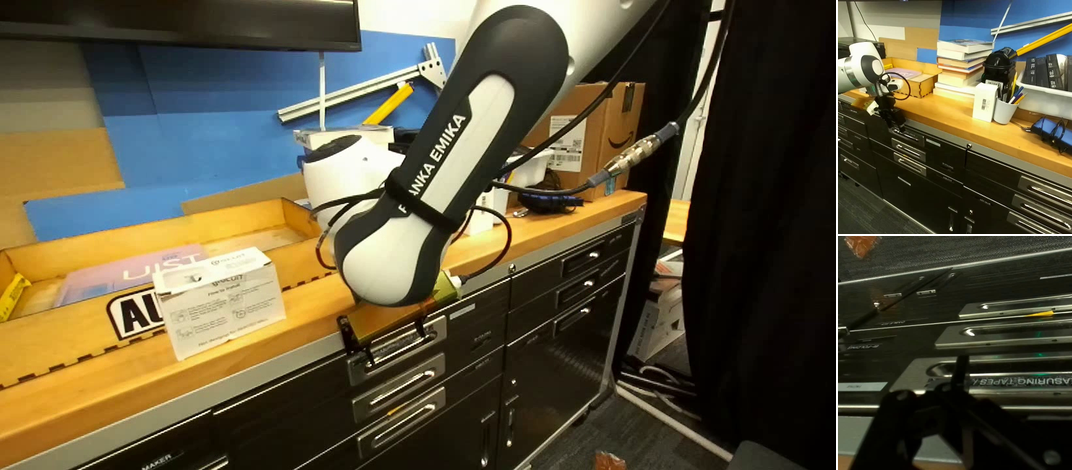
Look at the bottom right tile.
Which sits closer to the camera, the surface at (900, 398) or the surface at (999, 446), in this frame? the surface at (999, 446)
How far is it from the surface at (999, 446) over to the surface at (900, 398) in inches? 1.9 inches
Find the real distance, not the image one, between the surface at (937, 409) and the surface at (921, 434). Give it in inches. 0.6 inches
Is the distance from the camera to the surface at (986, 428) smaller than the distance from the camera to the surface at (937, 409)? yes
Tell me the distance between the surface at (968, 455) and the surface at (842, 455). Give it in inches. 4.6 inches
